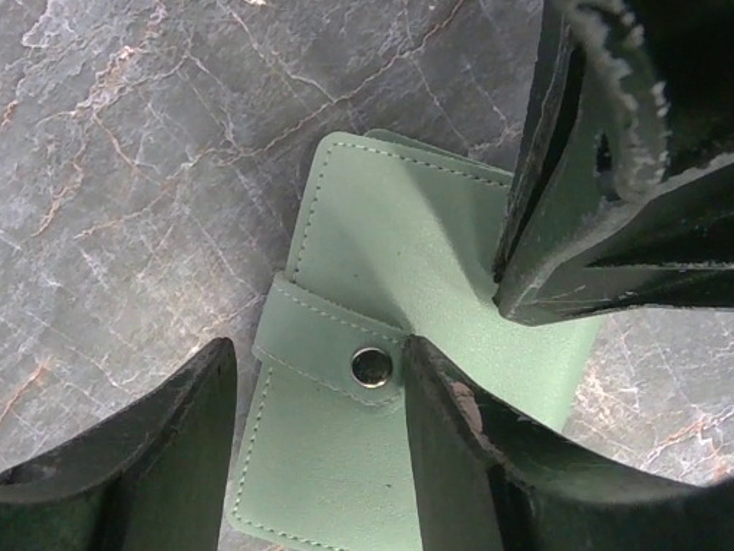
pixel (190,184) depth from viewpoint (centimetres): 16.2
depth to pixel (460,135) (centimetres): 16.4
measured depth of pixel (577,54) (centimetres): 8.4
